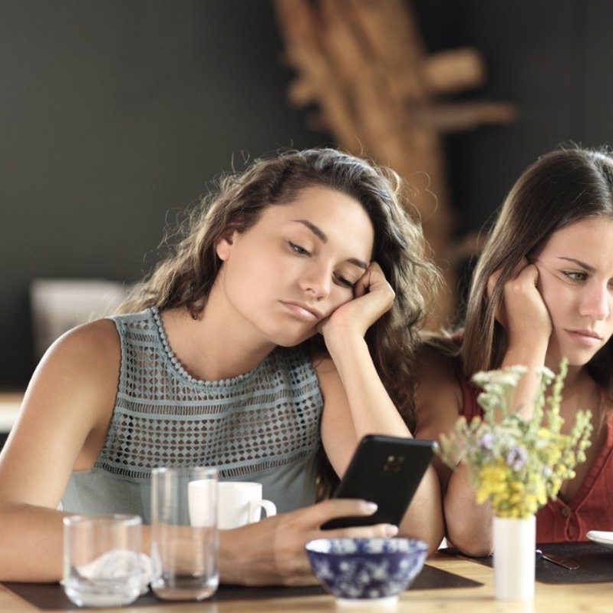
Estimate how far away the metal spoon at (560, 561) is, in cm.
256.9
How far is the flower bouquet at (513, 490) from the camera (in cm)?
233.9
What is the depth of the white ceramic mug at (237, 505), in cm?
247.4
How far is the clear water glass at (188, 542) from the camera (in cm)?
232.8
